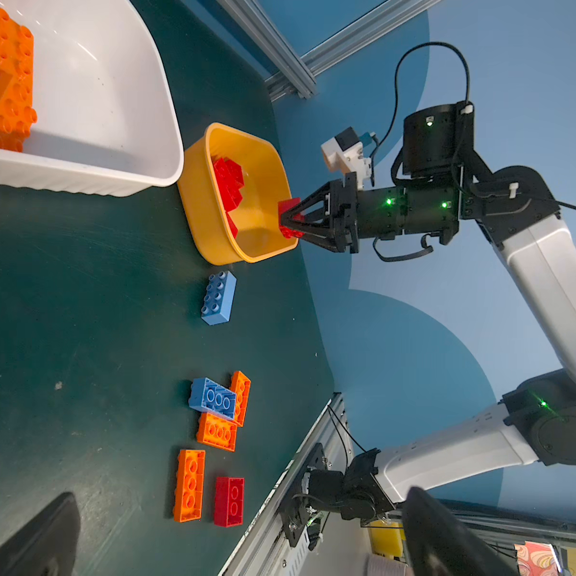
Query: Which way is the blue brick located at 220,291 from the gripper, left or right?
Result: left
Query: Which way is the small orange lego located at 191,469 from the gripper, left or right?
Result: left
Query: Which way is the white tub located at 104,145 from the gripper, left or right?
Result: left
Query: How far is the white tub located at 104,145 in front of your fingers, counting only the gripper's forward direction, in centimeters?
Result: 29.0cm
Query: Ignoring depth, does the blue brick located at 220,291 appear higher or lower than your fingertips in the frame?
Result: higher
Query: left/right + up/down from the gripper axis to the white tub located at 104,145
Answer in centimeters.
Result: left 13.6cm, then up 7.7cm
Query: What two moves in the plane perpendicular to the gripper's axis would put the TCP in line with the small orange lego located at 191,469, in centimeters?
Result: left 5.4cm, then down 21.5cm
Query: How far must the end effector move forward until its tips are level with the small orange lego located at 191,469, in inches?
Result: 6.8in
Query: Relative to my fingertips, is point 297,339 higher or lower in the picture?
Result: higher
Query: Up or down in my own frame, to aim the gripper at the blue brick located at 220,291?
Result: down
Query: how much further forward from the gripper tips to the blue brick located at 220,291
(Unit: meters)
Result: 0.312m
